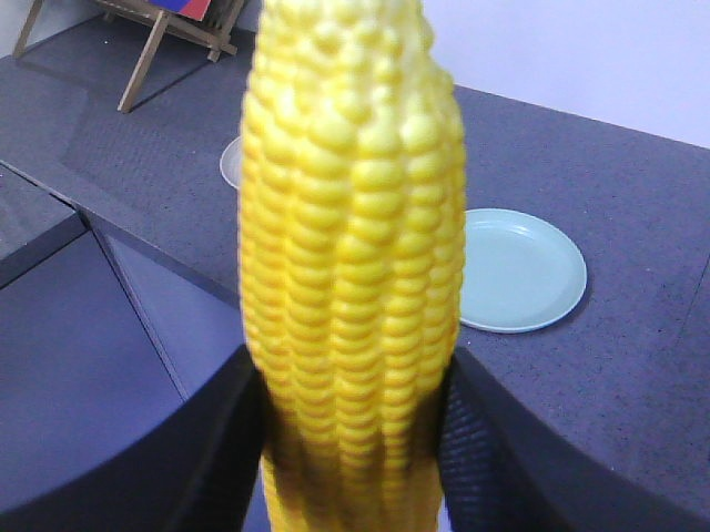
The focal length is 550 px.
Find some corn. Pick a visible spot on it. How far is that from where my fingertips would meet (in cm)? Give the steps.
Where the fingertips would meet: at (355, 385), depth ≈ 12.0 cm
Corn: at (351, 194), depth ≈ 7.7 cm
Ahead = object depth - fingertip depth = 7.7 - 12.0 = -4.3 cm
Right of the fingertips ≈ -0.1 cm
Down from the fingertips ≈ -3.8 cm
Straight-line distance = √(ahead² + right² + down²) = √((-4.3)² + (-0.1)² + (-3.8)²) = 5.7 cm
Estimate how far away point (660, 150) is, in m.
0.83
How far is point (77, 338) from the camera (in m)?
0.94
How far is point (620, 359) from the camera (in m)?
0.57
